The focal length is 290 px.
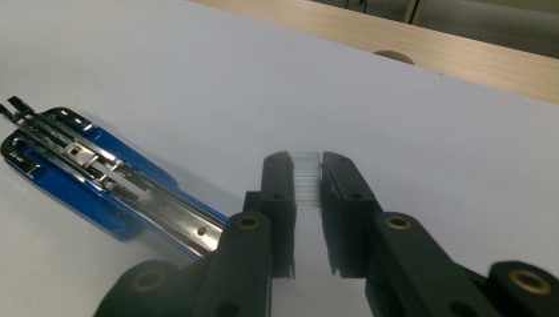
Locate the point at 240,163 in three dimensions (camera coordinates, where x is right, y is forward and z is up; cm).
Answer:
(-2.8, 20.8, -0.3)

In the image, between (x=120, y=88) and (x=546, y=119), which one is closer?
(x=546, y=119)

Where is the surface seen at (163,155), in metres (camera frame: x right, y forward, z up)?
(-0.086, 0.214, 0.003)

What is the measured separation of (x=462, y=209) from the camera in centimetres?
17.9

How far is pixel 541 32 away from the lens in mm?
1125

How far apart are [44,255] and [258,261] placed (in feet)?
0.609

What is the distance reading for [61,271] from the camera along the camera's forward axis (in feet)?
0.551

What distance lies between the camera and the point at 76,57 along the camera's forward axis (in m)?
0.290

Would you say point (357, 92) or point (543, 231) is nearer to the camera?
point (543, 231)

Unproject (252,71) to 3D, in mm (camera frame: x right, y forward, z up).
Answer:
(-25, 265, 80)

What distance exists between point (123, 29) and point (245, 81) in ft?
0.561

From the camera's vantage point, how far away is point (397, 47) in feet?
1.013

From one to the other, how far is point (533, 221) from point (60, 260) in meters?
0.284

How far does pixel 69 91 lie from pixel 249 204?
267 mm

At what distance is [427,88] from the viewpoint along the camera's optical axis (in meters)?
0.242

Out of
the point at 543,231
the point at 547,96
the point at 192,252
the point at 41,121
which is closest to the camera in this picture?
the point at 192,252

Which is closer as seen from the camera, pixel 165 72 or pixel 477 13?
pixel 165 72

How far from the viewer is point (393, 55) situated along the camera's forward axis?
30.2cm

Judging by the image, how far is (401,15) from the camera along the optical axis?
1.456 metres

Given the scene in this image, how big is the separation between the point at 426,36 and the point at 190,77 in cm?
25.6

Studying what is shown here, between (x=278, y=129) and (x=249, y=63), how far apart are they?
0.088 metres

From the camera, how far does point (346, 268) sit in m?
0.076

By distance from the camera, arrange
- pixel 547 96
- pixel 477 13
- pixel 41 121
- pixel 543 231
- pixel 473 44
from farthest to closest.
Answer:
1. pixel 477 13
2. pixel 473 44
3. pixel 547 96
4. pixel 41 121
5. pixel 543 231
